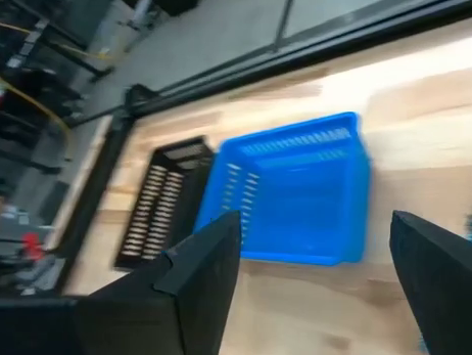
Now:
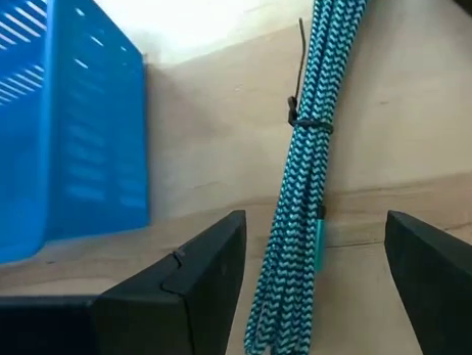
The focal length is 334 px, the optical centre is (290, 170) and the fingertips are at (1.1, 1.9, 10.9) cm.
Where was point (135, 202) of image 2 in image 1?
[358, 247]
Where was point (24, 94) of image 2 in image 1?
[294, 164]
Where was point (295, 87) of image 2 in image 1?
[470, 206]
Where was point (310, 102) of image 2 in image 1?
out of view
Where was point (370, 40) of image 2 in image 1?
out of view
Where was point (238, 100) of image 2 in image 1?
[427, 203]
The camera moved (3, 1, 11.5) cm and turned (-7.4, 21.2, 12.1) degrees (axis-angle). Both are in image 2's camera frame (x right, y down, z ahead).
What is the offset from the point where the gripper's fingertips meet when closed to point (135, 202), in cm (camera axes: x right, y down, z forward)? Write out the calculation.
In image 1: (358, 247)
Lens distortion: small
Corrected for the turn = (358, 247) rotated by (7.4, -21.2, -12.1) degrees = (243, 199)
Parallax in x = 243 - 135 = 108 px
Pixels from centre = 243 - 290 = -47 px
Depth = (focal length · move right - pixels from centre · move ahead) / parallax = (334 · 3 - (-47) · 11.5) / 108 = (1002 - (-540.5)) / 108 = 1542.5 / 108 = 14.3 cm
Right of the camera = (x - centre x) · depth / focal length = (135 - 290) · 14.3 / 334 = -6.6 cm
Down from the camera = (y - centre y) · depth / focal length = (202 - 170) · 14.3 / 334 = 1.4 cm
From the fingertips = (right, down, depth) - fingertips = (-6.6, 1.4, 14.3) - (1.1, 1.9, 10.9) = (-7.7, -0.5, 3.4) cm
Is that point where the fingertips would close? no
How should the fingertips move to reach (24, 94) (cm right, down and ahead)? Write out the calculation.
In image 1: (294, 164)
Lens distortion: small
Corrected for the turn = (294, 164) rotated by (7.4, -21.2, -12.1) degrees = (159, 132)
Parallax in x = 159 - 24 = 135 px
Pixels from centre = 159 - 290 = -131 px
Depth = (focal length · move right - pixels from centre · move ahead) / parallax = (334 · 3 - (-131) · 11.5) / 135 = (1002 - (-1506.5)) / 135 = 2508.5 / 135 = 18.6 cm
Right of the camera ≈ -15.1 cm
Down from the camera ≈ -4.3 cm
From the fingertips = (right, down, depth) - fingertips = (-15.1, -4.3, 18.6) - (1.1, 1.9, 10.9) = (-16.2, -6.2, 7.7) cm
Is that point where the fingertips would close? no
